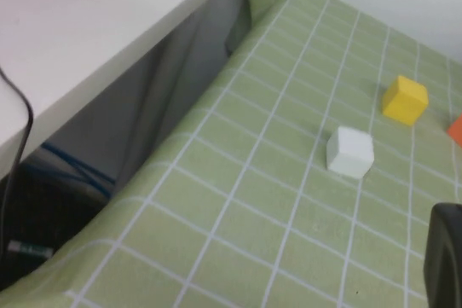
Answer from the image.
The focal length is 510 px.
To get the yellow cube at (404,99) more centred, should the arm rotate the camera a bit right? yes
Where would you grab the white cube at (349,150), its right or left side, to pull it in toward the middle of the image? left
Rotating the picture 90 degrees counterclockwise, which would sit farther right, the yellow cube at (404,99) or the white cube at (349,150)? the white cube
